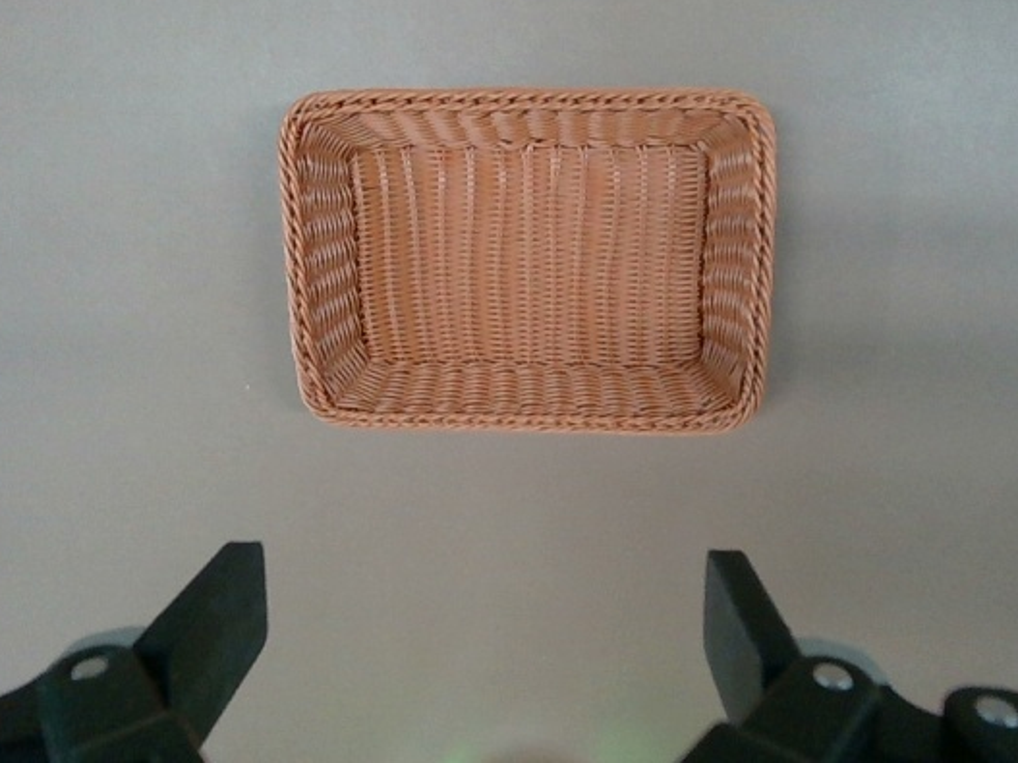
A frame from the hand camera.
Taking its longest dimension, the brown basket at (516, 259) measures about 13.5 inches.
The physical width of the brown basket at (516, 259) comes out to 9.6 inches.
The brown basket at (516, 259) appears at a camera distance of 23.3 inches.
